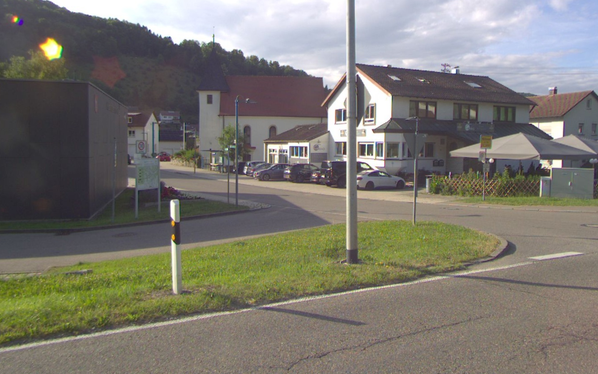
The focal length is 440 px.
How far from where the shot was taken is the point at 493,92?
40.9 metres

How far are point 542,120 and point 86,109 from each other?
48.2 m

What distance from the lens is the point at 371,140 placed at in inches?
1492

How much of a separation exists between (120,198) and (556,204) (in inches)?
862

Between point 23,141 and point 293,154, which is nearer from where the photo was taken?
point 23,141

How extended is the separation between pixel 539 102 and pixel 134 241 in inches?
2039

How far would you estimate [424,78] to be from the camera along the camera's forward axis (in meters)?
39.8

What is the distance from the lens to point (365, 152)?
3885 centimetres

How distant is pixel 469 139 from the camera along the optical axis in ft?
117

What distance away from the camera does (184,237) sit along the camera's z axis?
13.4 metres

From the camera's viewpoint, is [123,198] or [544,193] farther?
[123,198]

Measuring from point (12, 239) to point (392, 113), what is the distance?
28.4 metres

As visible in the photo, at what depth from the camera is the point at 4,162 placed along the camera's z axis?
17737 mm

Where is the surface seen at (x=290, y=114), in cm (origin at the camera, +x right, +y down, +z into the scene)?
(-127, -1066, 6691)

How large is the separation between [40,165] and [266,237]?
1224cm

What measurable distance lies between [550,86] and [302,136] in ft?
104

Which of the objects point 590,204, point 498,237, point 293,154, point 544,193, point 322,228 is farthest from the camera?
point 293,154

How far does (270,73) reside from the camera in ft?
232

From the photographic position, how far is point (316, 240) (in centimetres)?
1096

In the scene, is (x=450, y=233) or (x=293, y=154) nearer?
(x=450, y=233)

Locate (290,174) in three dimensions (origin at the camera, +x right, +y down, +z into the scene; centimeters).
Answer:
(-74, -105, 3878)

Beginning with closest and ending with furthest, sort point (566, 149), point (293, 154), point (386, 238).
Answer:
point (386, 238), point (566, 149), point (293, 154)

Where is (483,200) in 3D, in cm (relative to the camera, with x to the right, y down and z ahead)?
(900, 62, 2200)
